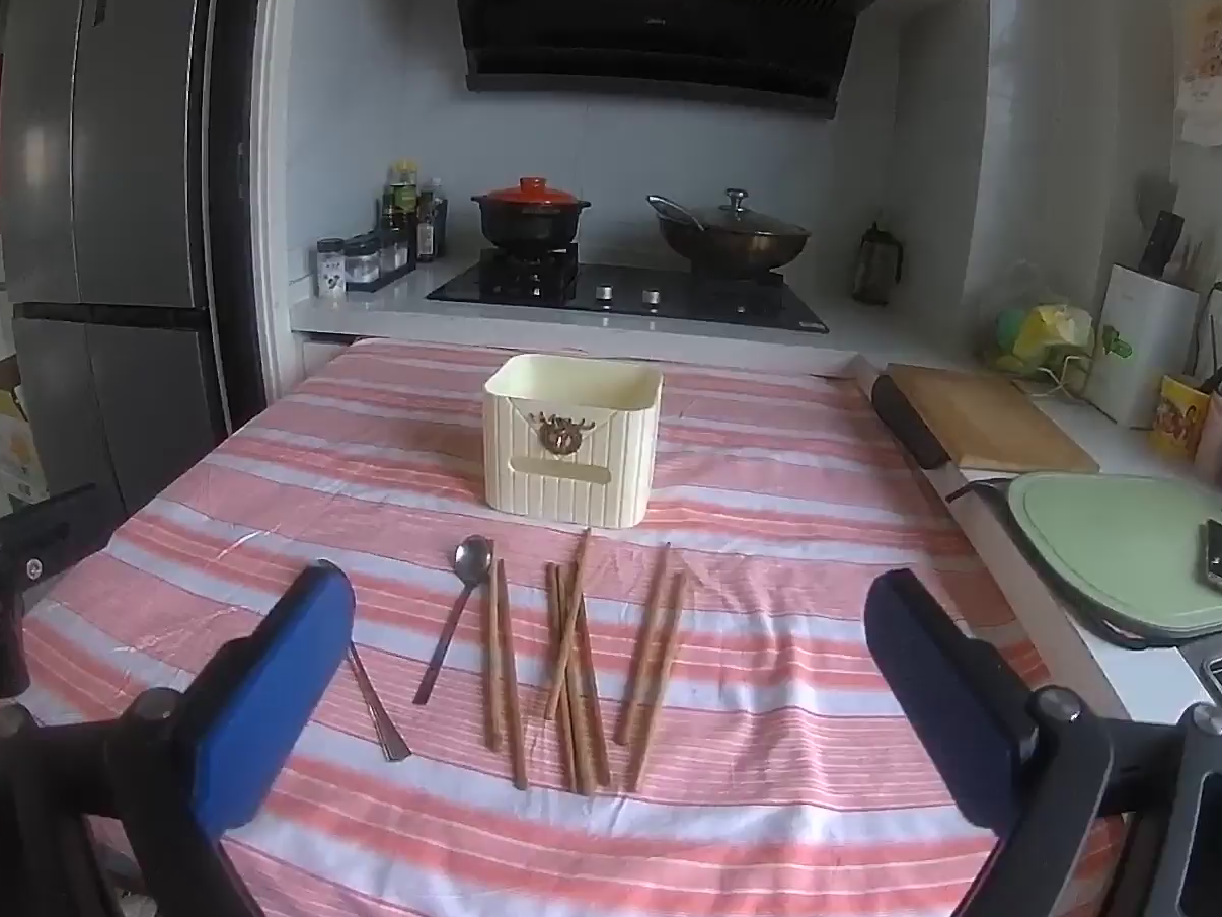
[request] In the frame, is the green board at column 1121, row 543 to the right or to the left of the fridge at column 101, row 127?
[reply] right
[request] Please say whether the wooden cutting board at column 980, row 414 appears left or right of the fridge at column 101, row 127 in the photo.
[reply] right
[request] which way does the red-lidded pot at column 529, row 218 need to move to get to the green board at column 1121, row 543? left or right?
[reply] right
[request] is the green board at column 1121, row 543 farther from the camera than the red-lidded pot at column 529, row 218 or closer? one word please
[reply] closer
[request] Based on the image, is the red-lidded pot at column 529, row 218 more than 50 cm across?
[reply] nope
